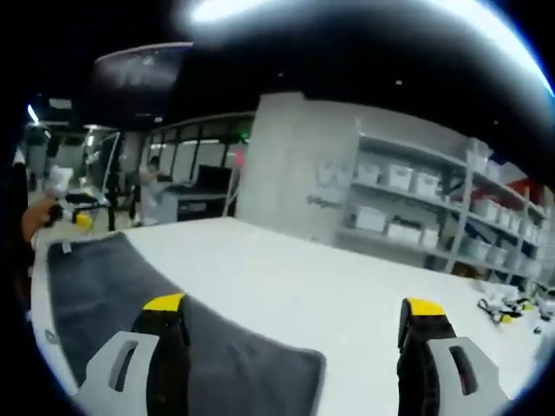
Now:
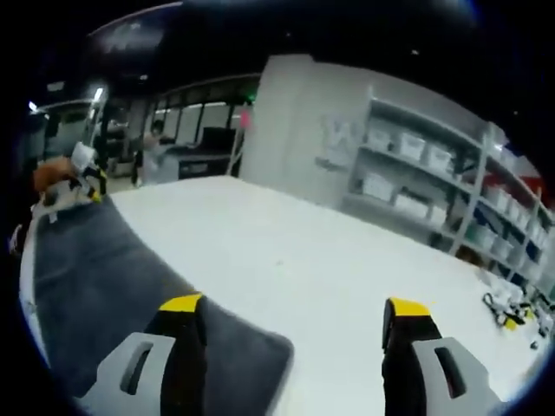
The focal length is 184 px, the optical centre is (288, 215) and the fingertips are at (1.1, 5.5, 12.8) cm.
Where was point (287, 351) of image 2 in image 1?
[319, 365]
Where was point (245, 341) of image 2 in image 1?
[283, 359]
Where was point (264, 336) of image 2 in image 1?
[296, 353]
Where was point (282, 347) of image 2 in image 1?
[314, 361]
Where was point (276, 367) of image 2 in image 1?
[311, 379]
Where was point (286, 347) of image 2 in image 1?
[318, 361]
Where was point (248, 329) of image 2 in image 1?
[282, 349]
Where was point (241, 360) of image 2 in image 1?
[280, 376]
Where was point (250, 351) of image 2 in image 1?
[286, 367]
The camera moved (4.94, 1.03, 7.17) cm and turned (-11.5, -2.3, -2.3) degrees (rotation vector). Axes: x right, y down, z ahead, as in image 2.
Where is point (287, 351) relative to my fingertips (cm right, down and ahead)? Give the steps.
Match in image 1: (319, 365)
Lens distortion: too large to triangulate
Estimated depth ≈ 19.1 cm
Right of the camera ≈ -0.1 cm
Down from the camera ≈ 17.6 cm
From the fingertips = (right, down, depth) − fingertips = (-0.1, 17.6, 19.1) − (1.1, 5.5, 12.8) = (-1.2, 12.1, 6.3) cm
If I closed now, would that point be between the fingertips? no
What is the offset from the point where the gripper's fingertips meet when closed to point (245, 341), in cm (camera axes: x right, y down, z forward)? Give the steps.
Match in image 1: (283, 359)
Lens distortion: too large to triangulate
Estimated depth ≈ 19.5 cm
Right of the camera ≈ -5.6 cm
Down from the camera ≈ 16.4 cm
From the fingertips = (right, down, depth) − fingertips = (-5.6, 16.4, 19.5) − (1.1, 5.5, 12.8) = (-6.7, 10.9, 6.7) cm
If I closed now, would that point be between the fingertips? no
